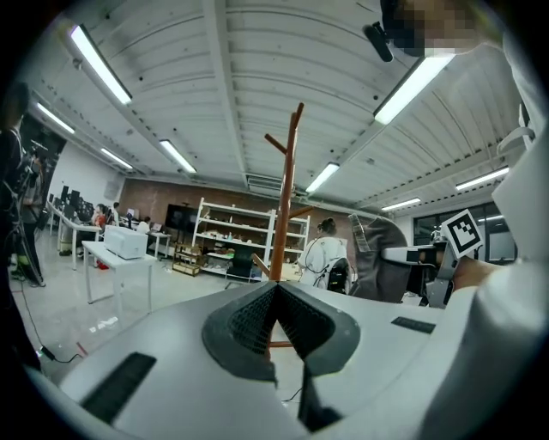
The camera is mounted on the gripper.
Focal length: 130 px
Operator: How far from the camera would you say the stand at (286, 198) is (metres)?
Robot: About 0.36m.
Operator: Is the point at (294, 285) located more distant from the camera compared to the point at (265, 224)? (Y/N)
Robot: N.
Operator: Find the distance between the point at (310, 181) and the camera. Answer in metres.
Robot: Depth: 3.31m.
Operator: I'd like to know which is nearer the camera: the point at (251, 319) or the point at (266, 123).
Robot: The point at (251, 319), it seems.
